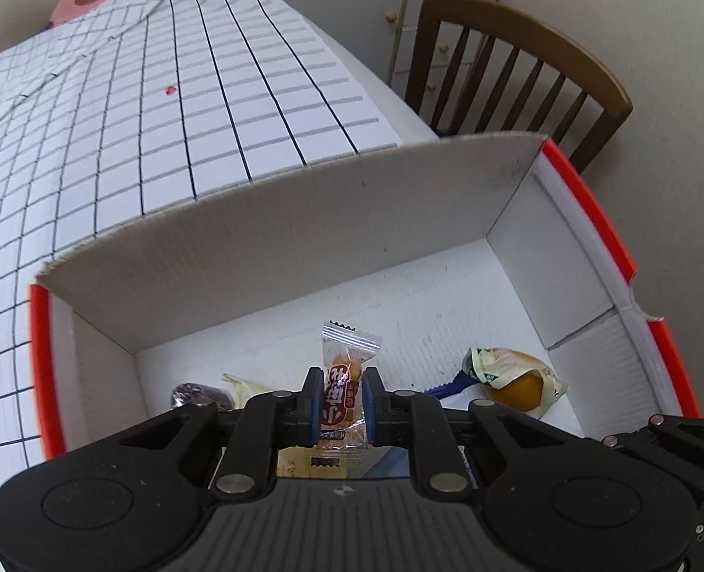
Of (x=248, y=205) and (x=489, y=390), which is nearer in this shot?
(x=248, y=205)

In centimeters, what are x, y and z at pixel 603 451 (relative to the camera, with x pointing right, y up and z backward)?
(5.6, -3.6, -6.0)

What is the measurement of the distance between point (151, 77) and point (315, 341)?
39.1cm

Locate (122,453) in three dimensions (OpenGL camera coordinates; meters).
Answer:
(-0.048, -0.035, -0.060)

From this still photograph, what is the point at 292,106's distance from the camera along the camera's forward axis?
326 mm

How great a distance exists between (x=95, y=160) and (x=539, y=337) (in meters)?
0.43

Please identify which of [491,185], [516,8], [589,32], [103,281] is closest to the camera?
[103,281]

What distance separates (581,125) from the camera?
1.935 ft

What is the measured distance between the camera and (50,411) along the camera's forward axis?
0.10 metres

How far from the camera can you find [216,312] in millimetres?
209

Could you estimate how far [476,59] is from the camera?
661 mm

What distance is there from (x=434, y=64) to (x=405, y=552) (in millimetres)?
896

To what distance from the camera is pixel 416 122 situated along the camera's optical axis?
33.2 cm

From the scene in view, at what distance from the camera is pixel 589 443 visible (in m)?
0.06

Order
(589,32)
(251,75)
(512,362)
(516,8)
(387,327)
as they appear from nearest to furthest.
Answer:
(512,362)
(387,327)
(251,75)
(589,32)
(516,8)

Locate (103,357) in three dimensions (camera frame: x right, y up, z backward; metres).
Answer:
(-0.136, -0.039, -0.163)

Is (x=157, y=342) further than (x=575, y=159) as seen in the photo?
No

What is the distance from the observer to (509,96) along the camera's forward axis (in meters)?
0.68

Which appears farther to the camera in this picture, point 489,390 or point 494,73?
point 494,73

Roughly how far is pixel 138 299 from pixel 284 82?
29.2 cm

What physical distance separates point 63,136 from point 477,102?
32.00 inches

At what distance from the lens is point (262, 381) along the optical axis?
213 millimetres

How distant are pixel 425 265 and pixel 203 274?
15.2cm
